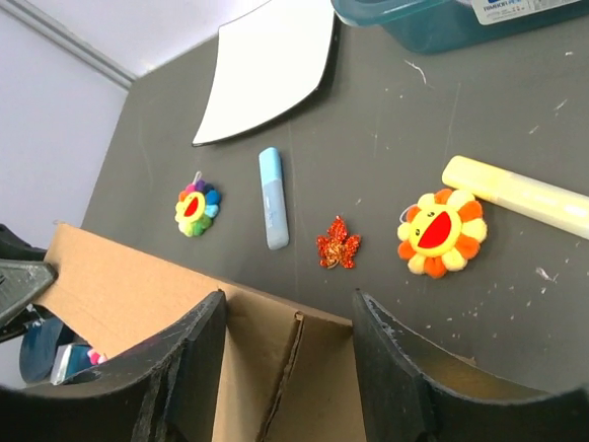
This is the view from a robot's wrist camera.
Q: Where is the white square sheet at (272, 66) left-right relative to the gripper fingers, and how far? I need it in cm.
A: 3.2 cm to the left.
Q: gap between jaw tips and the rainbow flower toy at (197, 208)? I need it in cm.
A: 37.0 cm.
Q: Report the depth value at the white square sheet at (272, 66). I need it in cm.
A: 48.7 cm.
